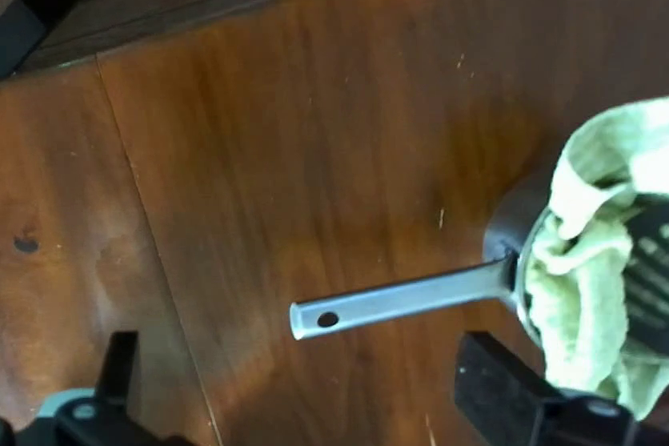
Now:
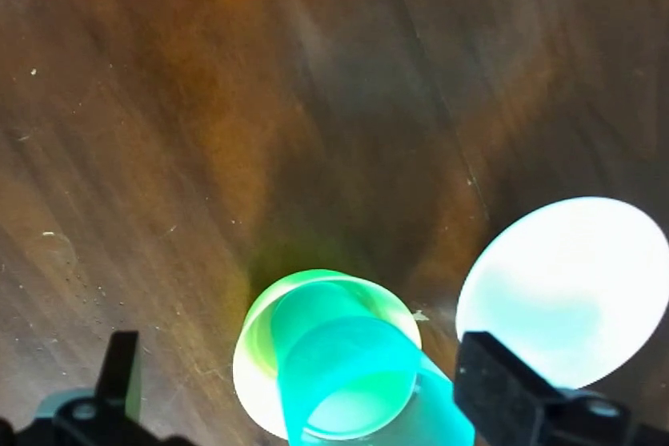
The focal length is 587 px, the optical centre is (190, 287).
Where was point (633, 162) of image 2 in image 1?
[330, 438]
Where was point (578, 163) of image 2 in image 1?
[290, 429]
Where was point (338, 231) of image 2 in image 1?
hidden
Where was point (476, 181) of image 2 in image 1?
[215, 424]
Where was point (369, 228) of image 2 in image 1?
hidden
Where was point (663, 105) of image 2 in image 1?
[353, 405]
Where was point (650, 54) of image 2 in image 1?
[345, 370]
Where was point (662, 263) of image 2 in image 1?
out of view
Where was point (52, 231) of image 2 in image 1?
out of view
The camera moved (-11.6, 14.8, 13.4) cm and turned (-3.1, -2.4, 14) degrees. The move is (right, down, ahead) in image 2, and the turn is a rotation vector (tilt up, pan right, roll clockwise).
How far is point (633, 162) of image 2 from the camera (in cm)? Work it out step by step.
In image 1: (330, 438)
Lens distortion: small
Corrected for the turn = (330, 438) rotated by (3.1, 2.4, -14) degrees = (383, 365)
Disparity in x = 383 - 633 = -250 px
Pixels from centre = 383 - 190 = 193 px
Depth = (focal length * move right - pixels from centre * move ahead) / disparity = (587 * (-11.6) - 193 * 13.4) / (-250) = (-6809.2 - 2586.2) / (-250) = -9395.4 / (-250) = 37.6 cm
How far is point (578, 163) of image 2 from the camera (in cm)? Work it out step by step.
In image 1: (290, 429)
Lens distortion: small
Corrected for the turn = (290, 429) rotated by (3.1, 2.4, -14) degrees = (342, 366)
Disparity in x = 342 - 578 = -236 px
Pixels from centre = 342 - 190 = 152 px
Depth = (focal length * move right - pixels from centre * move ahead) / disparity = (587 * (-11.6) - 152 * 13.4) / (-236) = (-6809.2 - 2036.8) / (-236) = -8846 / (-236) = 37.5 cm
